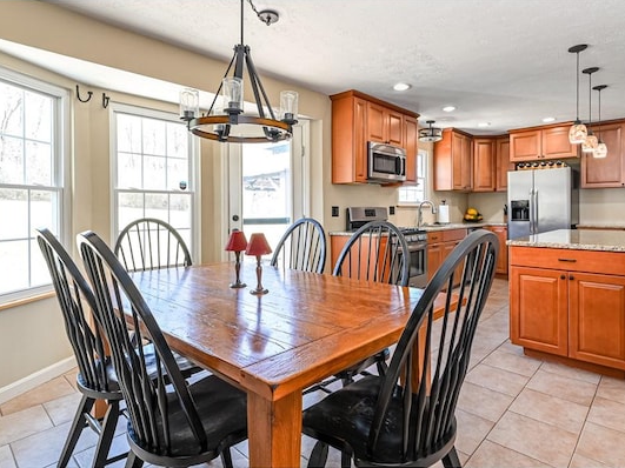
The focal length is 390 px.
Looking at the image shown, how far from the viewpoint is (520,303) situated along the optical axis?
108 inches

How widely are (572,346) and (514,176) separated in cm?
359

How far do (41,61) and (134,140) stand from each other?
82 centimetres

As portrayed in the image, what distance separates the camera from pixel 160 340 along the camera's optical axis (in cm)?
105

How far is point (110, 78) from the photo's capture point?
269cm

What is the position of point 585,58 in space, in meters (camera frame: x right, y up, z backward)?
(2.12, 1.36, -2.93)

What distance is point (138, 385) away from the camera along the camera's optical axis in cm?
110

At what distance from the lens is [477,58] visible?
298cm

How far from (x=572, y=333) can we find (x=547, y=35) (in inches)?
78.5

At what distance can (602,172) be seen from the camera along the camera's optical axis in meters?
5.06

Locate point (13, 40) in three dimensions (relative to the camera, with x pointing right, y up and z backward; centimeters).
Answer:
(-155, 101, -212)

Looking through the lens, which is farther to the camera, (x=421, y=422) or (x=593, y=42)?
(x=593, y=42)

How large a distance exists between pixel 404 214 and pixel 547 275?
2.89m

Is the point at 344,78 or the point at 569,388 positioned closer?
the point at 569,388

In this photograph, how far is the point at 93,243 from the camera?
41.3 inches

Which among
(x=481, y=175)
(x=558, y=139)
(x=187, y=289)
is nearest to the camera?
(x=187, y=289)

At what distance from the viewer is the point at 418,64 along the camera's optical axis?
3132 millimetres

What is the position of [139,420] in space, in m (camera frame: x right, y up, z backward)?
(-0.49, -0.53, -1.15)

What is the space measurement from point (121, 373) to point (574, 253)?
8.61ft

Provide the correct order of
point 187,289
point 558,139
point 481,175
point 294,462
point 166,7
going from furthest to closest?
point 481,175
point 558,139
point 166,7
point 187,289
point 294,462

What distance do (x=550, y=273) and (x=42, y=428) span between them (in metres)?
3.09

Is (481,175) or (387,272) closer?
(387,272)

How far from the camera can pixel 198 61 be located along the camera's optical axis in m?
2.95
